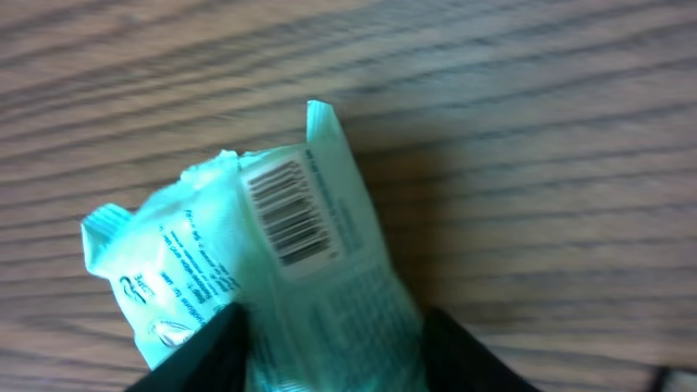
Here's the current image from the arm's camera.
The camera is separated from the packet at (217, 250) by 8.9 cm.
Measured from the camera, the surface at (486, 57) is 9.8 cm away.
The distance from the camera to the surface at (600, 271) is 9.9 cm.
In this image, the depth of the surface at (252, 143) is roughly 11.0 cm.
The z-distance from the camera to the surface at (442, 164) is 10.2 cm.
Seen from the camera, the surface at (402, 193) lies at a depth of 10.4 cm.
Measured point to point, the packet at (217, 250) and the surface at (252, 143) are 3.7 cm apart.
In camera coordinates, the surface at (528, 33) has a depth of 9.6 cm.
